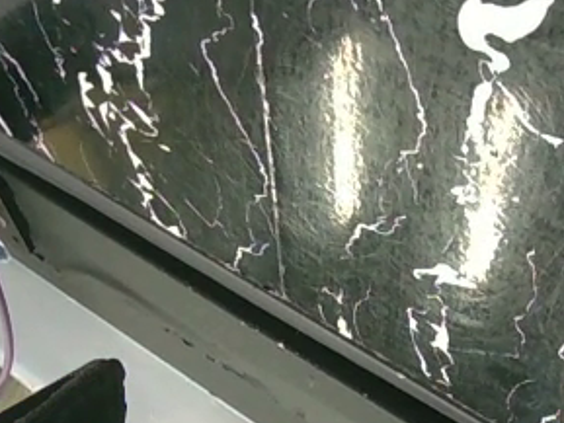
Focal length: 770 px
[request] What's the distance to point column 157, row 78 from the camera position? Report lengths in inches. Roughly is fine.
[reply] 12 inches
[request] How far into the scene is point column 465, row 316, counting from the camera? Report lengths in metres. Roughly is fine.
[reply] 0.27 metres
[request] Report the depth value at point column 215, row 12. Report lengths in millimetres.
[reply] 247 millimetres
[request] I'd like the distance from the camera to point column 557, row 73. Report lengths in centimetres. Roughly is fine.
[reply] 18 centimetres
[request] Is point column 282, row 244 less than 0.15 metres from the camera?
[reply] no
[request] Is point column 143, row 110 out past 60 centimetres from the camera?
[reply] no
